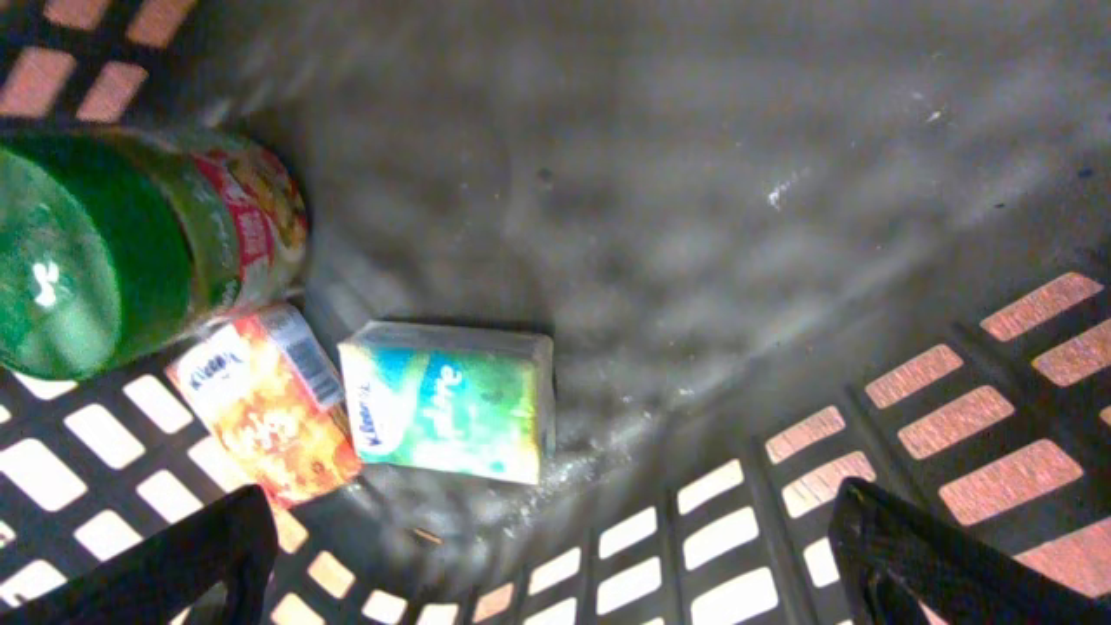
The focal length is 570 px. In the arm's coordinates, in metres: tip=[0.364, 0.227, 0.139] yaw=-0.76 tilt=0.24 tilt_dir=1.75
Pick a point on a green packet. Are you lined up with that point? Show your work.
Green packet: at (448, 384)
Spot straight below the gripper: (617, 309)
Offset right in the image ≈ -0.055 m
Offset up in the image ≈ -0.023 m
Image right, in the arm's axes = (cos(yaw), sin(yaw)) = (cos(-0.76), sin(-0.76)) = (0.725, -0.689)
Image up, in the arm's axes = (-sin(yaw), cos(yaw)) = (0.689, 0.725)
Move = offset right × image right + offset up × image up = -0.055 × (0.725, -0.689) + (-0.023) × (0.689, 0.725) = (-0.056, 0.021) m
Goal = tip + move = (0.364, 0.227) + (-0.056, 0.021) = (0.308, 0.248) m
Distance to move = √((-0.056)² + 0.021²) = 0.060 m
Lined up (within 0.02 m)? 0.060 ≥ 0.02, so no
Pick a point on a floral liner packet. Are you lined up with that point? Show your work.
Floral liner packet: at (256, 379)
Spot straight below the gripper: (617, 309)
Offset right in the image ≈ -0.134 m
Offset up in the image ≈ -0.031 m
Image right, in the arm's axes = (cos(yaw), sin(yaw)) = (cos(-0.76), sin(-0.76)) = (0.725, -0.689)
Image up, in the arm's axes = (-sin(yaw), cos(yaw)) = (0.689, 0.725)
Move = offset right × image right + offset up × image up = -0.134 × (0.725, -0.689) + (-0.031) × (0.689, 0.725) = (-0.119, 0.070) m
Goal = tip + move = (0.364, 0.227) + (-0.119, 0.070) = (0.245, 0.297) m
Distance to move = √((-0.119)² + 0.070²) = 0.138 m
Lined up (within 0.02 m)? 0.138 ≥ 0.02, so no
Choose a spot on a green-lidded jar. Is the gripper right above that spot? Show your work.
Green-lidded jar: at (157, 226)
Spot straight below the gripper: (617, 309)
Offset right in the image ≈ -0.119 m
Offset up in the image ≈ 0.036 m
Image right, in the arm's axes = (cos(yaw), sin(yaw)) = (cos(-0.76), sin(-0.76)) = (0.725, -0.689)
Image up, in the arm's axes = (-sin(yaw), cos(yaw)) = (0.689, 0.725)
Move = offset right × image right + offset up × image up = -0.119 × (0.725, -0.689) + 0.036 × (0.689, 0.725) = (-0.061, 0.108) m
Goal = tip + move = (0.364, 0.227) + (-0.061, 0.108) = (0.303, 0.335) m
Distance to move = √((-0.061)² + 0.108²) = 0.124 m
Lined up (within 0.02 m)? 0.124 ≥ 0.02, so no
